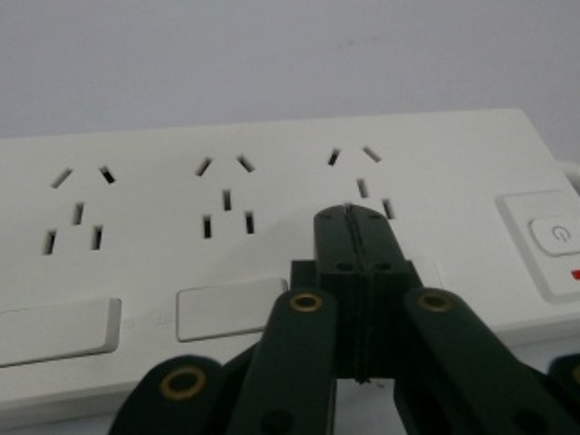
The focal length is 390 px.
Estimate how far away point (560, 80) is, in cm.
21.1
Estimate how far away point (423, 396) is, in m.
0.068
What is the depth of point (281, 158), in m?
0.134
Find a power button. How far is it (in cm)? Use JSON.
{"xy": [560, 234], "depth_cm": 12.4}
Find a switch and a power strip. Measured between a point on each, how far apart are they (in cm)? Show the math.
Switch: at (48, 332), depth ≈ 9.7 cm
Power strip: at (115, 240), depth ≈ 11.3 cm
Gap across the image ≈ 2.4 cm
Depth gap = 11.3 - 9.7 = 1.6 cm
Straight-line distance = sqrt(gap across the image^2 + depth gap^2) = sqrt(2.4^2 + 1.6^2) = 2.9 cm
